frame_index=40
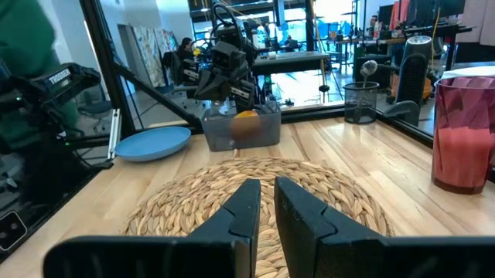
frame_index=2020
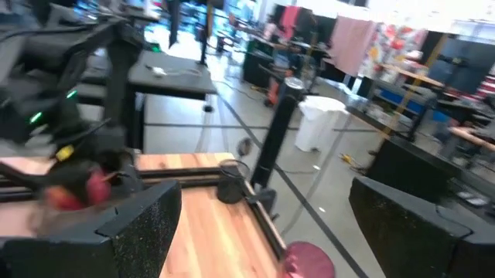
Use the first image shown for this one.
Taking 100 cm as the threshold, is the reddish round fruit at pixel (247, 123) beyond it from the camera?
no
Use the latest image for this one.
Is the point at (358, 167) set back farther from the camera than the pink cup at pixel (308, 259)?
yes
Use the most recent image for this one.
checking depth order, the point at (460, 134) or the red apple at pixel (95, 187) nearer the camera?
the red apple at pixel (95, 187)
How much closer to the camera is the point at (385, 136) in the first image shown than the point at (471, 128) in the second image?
155.6 cm
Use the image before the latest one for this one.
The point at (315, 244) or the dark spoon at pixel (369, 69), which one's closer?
the point at (315, 244)
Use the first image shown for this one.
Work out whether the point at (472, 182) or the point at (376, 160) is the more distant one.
the point at (376, 160)
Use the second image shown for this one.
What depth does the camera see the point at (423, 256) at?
7.0 cm
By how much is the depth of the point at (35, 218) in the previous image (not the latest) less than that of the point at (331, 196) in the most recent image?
190.3 cm
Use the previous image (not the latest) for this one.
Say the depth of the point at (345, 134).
61.6 cm
